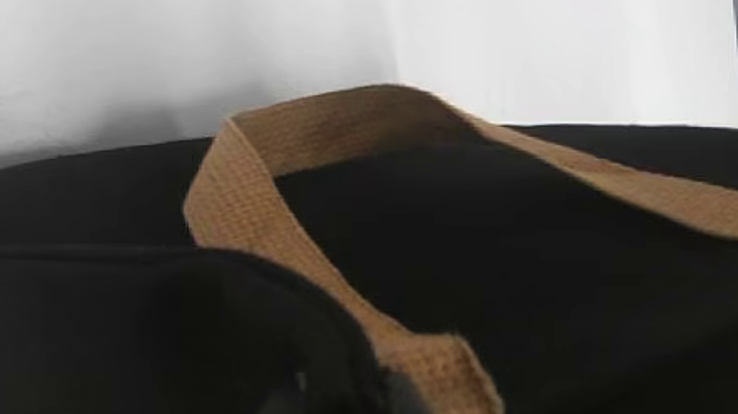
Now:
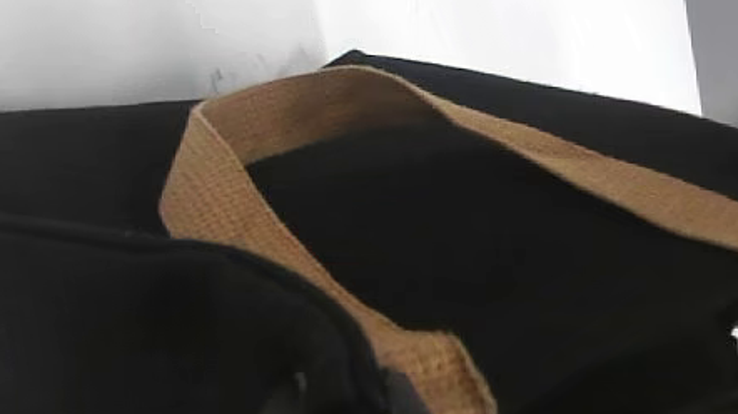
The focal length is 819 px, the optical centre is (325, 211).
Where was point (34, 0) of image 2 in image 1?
[117, 75]
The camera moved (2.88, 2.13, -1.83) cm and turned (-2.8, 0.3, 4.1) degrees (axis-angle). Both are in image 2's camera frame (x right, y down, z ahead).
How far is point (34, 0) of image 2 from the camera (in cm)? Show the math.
Same point in image 1: (117, 75)
Lens distortion: small
With the camera's turn undone = (117, 75) rotated by (2.8, -0.3, -4.1) degrees = (100, 49)
Parallax in x = 100 - 34 = 66 px
Pixels from centre = 100 - 325 = -225 px
Depth = (focal length * move right - pixels from centre * move ahead) / parallax = (819 * 2.88 - (-225) * (-1.83)) / 66 = (2358.72 - 411.75) / 66 = 1946.97 / 66 = 29.5 cm
